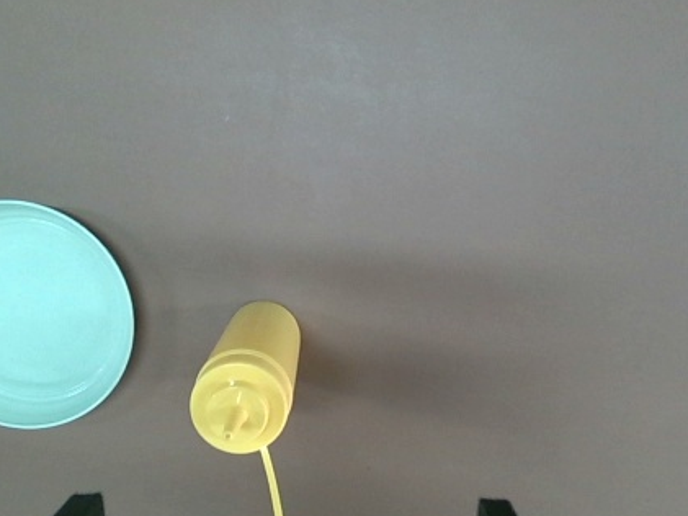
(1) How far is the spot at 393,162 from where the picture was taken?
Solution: Around 0.526 metres.
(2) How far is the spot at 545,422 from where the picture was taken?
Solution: Around 0.559 metres.
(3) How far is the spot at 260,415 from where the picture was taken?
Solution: Around 0.385 metres.
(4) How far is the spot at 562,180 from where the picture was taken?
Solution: Around 0.526 metres.
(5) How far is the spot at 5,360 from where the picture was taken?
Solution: Around 0.553 metres.
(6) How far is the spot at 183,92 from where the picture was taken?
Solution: Around 0.520 metres.
